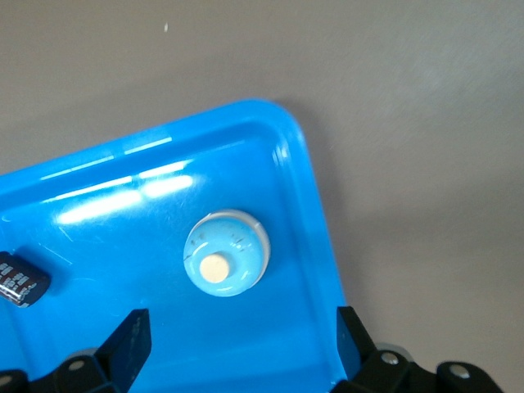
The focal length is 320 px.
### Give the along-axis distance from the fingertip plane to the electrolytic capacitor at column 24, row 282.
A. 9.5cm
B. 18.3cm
A

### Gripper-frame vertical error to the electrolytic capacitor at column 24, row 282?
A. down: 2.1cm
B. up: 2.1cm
A

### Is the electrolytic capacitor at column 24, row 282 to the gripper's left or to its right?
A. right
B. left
B

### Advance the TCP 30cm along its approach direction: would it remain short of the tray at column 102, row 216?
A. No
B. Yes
A

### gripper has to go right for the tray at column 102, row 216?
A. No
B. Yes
A

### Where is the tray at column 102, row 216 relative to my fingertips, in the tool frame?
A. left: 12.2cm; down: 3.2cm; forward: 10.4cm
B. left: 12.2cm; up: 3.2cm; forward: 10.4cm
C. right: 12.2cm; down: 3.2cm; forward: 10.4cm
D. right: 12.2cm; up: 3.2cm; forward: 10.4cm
B

